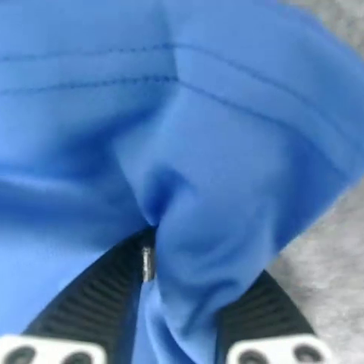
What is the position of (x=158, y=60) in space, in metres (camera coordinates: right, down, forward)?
(-0.006, -0.031, 0.089)

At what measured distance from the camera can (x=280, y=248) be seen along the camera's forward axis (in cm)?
10.5

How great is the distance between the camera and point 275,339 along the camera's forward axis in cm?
7.7

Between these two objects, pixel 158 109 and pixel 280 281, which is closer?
pixel 158 109

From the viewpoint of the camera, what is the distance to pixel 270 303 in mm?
91

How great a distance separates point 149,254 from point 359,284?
0.072 m

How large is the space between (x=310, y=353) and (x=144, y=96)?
2.93 inches

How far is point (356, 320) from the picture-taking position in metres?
0.122

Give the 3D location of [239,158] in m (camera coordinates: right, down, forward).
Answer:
(0.016, -0.006, 0.094)

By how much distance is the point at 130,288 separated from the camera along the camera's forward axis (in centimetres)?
9.7

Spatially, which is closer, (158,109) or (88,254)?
(158,109)

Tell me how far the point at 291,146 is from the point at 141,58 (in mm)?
46

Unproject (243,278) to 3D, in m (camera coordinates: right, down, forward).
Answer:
(0.018, 0.028, 0.099)

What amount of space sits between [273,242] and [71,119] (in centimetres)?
6.9

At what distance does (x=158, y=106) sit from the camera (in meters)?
0.094

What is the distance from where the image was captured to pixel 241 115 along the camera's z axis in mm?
90

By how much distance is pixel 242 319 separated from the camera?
0.286ft

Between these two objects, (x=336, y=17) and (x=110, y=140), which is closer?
(x=336, y=17)

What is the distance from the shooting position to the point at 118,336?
0.273ft

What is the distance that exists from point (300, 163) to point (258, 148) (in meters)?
0.013

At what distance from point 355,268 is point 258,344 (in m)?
0.056
